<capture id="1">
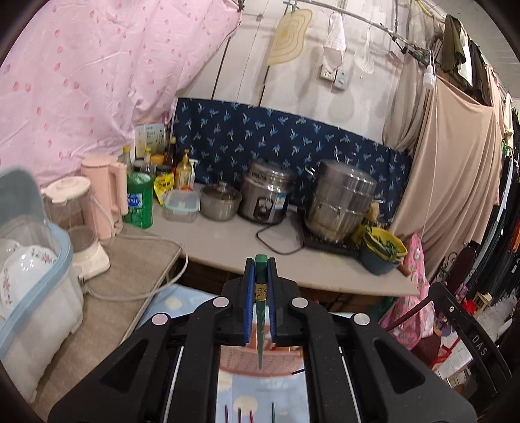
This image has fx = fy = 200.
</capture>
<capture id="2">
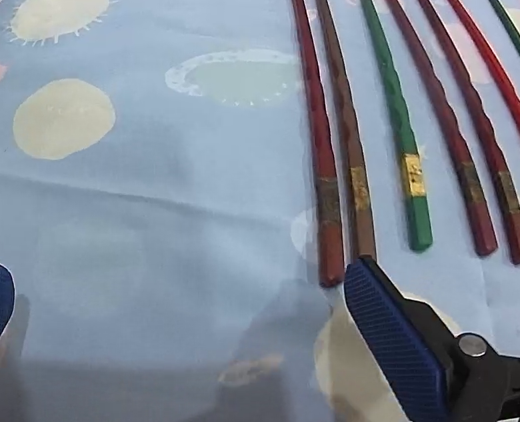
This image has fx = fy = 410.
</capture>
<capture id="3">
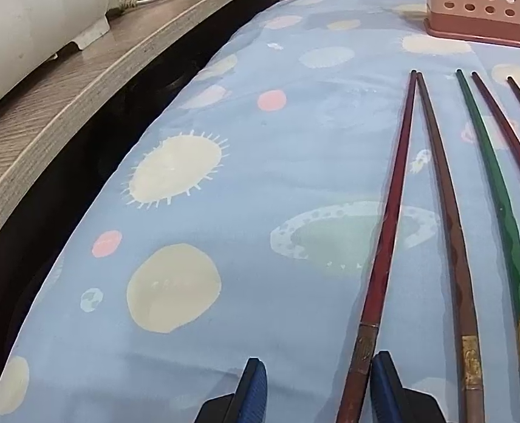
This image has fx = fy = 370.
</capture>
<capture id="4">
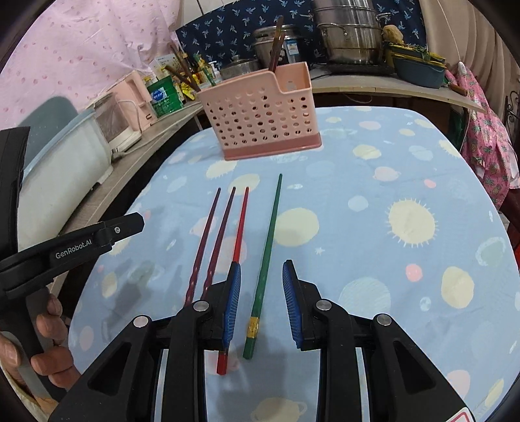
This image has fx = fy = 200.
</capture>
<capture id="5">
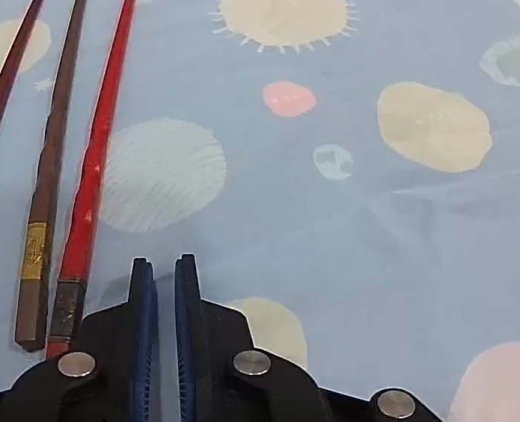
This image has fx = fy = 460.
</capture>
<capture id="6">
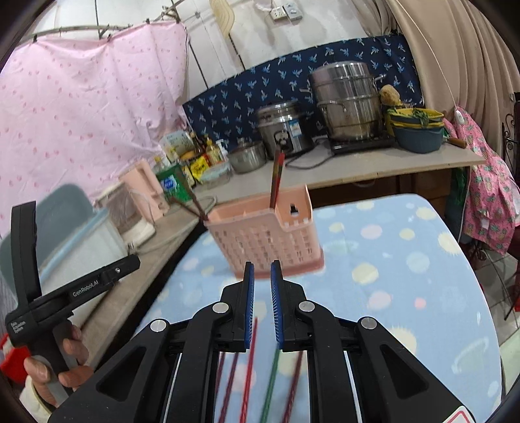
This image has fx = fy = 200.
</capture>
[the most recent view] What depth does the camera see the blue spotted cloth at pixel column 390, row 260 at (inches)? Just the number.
11.6
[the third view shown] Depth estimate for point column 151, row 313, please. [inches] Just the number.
6.2
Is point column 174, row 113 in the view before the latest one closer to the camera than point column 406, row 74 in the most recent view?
Yes
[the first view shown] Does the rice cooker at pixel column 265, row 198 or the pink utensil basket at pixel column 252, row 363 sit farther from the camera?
rice cooker
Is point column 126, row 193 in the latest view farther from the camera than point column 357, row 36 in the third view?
Yes
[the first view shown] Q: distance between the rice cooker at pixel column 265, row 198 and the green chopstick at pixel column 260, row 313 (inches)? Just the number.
29.1
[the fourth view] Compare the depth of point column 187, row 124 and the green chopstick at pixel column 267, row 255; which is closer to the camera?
green chopstick at pixel column 267, row 255
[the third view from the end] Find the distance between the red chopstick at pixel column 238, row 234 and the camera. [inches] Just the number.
9.4
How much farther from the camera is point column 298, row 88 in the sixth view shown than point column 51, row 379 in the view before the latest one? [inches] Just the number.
34.3
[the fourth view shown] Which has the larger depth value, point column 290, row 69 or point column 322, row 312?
point column 290, row 69
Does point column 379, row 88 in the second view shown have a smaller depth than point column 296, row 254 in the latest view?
Yes
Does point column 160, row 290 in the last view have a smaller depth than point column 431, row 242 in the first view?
Yes
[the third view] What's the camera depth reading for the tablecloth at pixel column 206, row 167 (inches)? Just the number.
8.6
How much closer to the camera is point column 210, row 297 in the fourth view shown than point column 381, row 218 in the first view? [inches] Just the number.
36.8
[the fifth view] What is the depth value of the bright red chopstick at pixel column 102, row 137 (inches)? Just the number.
6.1
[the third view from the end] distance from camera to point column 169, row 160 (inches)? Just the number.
18.5
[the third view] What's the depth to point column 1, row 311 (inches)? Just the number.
16.6
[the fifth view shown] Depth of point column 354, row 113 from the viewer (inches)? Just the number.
6.5
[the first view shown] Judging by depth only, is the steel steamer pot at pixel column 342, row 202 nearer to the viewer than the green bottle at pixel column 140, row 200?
No
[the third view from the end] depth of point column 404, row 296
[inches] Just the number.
5.3
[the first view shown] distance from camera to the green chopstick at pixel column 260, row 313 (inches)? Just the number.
4.6
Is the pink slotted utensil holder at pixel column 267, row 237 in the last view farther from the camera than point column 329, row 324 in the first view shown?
Yes
